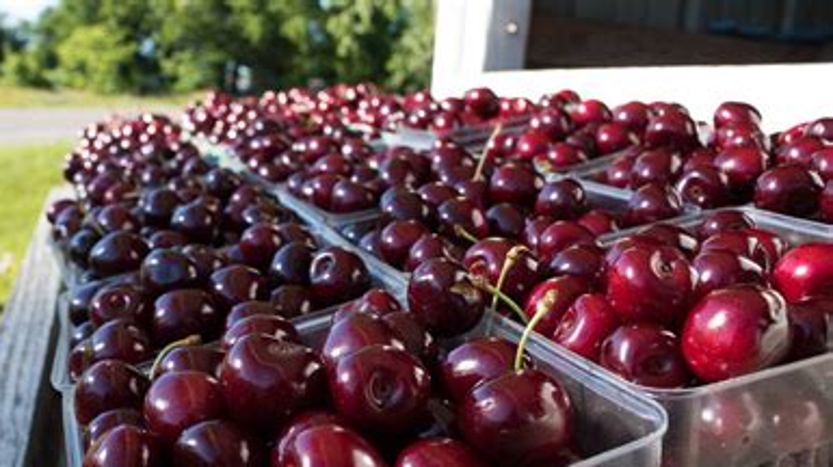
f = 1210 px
<question>Work out how far the cherry stem @ (x=533, y=323) is from the camera's viewpoint.</question>
<answer>About 10.3 in</answer>
<question>How much is the distance from the point at (x=360, y=405) to the cherry stem @ (x=533, y=323)?</question>
<answer>About 1.7 in</answer>
<question>Need depth of the point at (x=792, y=379) from the camera.</question>
<answer>About 10.3 in</answer>
<question>Estimate the camera's range to the point at (x=829, y=381).</question>
<answer>About 10.5 in</answer>
<question>is the camera less than 4.8 in away from the point at (x=243, y=370)</question>
<answer>No</answer>
<question>Please tell me the depth of the point at (x=360, y=405) as seen from the camera.</question>
<answer>About 9.9 in</answer>
